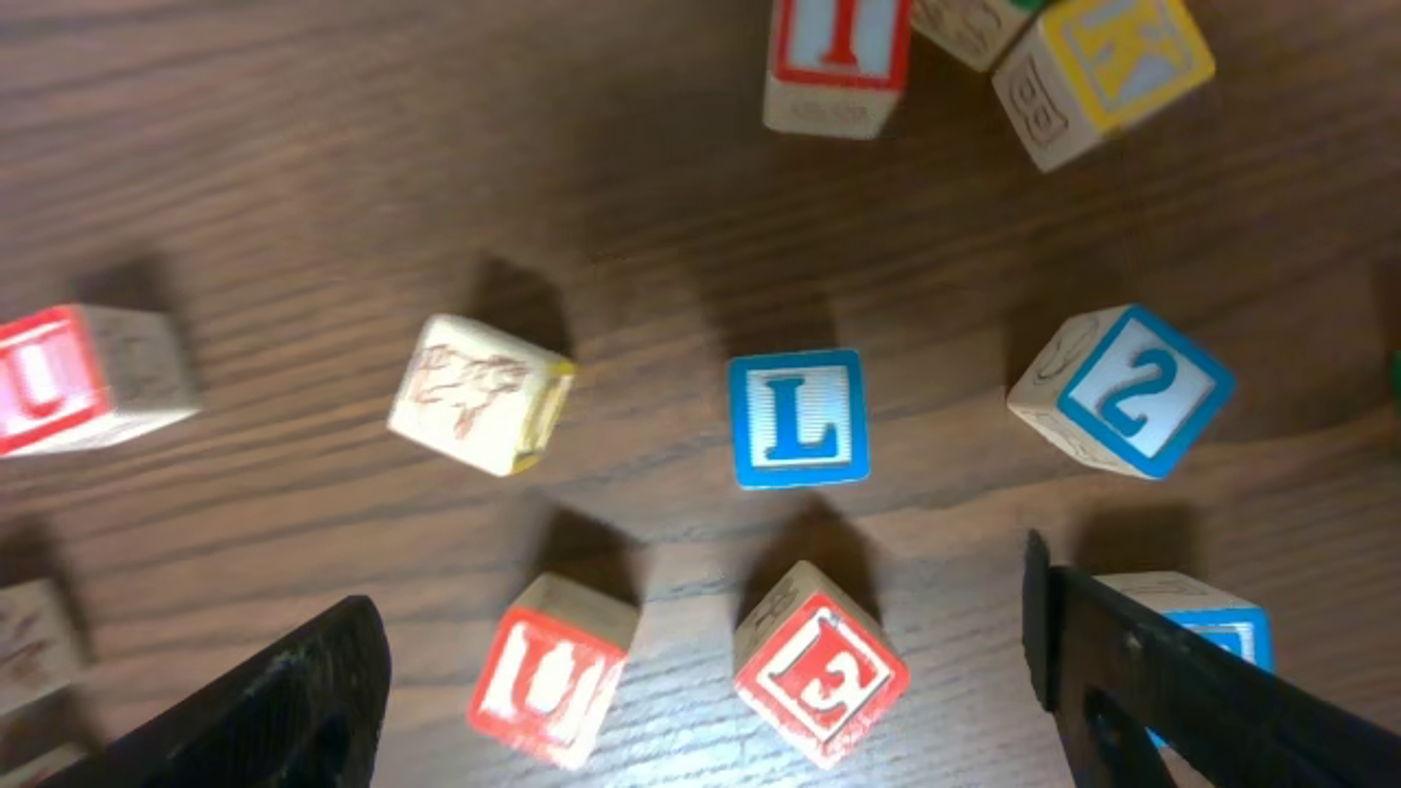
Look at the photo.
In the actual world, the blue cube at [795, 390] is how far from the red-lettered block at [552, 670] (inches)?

~3.3 inches

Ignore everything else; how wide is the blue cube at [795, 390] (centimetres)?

~3.0 centimetres

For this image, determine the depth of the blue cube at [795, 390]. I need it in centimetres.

~16.1 centimetres

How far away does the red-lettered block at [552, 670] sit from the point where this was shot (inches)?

~6.4 inches

